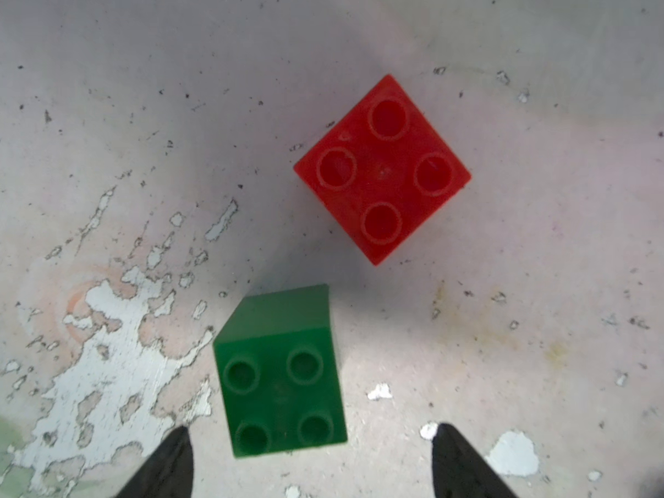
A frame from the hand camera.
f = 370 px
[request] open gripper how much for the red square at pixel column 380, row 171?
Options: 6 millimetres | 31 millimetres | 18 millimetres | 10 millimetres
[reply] 31 millimetres
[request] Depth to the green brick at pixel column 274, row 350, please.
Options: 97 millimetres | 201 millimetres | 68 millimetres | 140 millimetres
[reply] 97 millimetres
